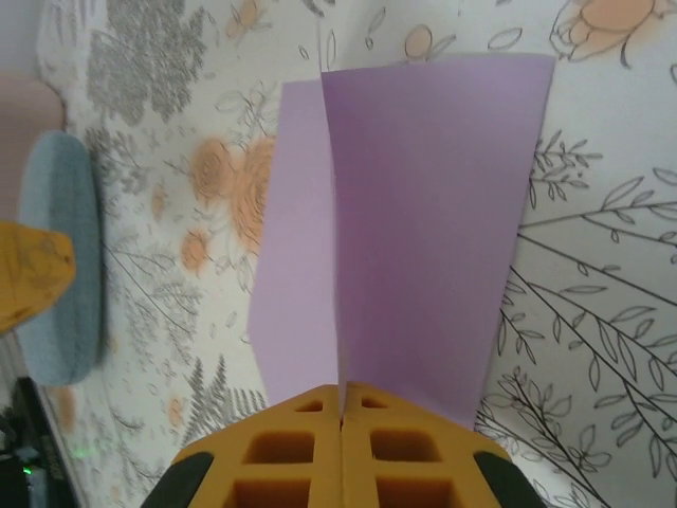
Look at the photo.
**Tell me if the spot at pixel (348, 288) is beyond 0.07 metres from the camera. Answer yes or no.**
yes

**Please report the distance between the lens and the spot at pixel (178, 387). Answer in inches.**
It's 8.1 inches away.

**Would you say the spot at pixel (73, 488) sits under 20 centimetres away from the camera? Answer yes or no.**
no

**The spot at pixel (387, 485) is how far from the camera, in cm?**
Depth: 5.9 centimetres.

